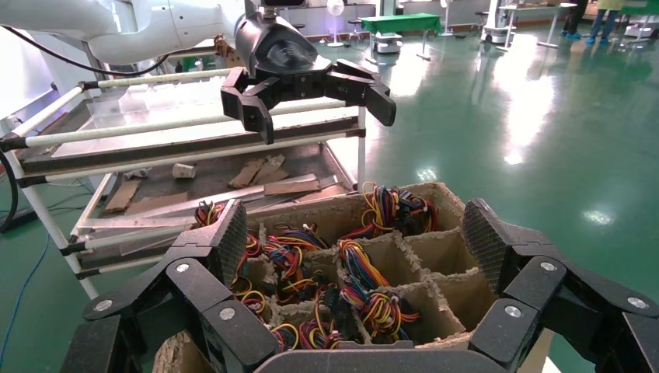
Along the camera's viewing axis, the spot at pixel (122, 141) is 3.6 ft out.
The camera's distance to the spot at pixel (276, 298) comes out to 1.3 ft.
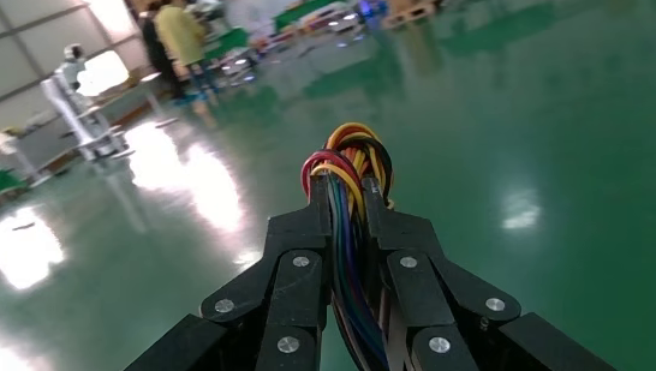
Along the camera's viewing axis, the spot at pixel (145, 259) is 11.3 ft out.
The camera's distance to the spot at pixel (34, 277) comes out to 13.1 ft.
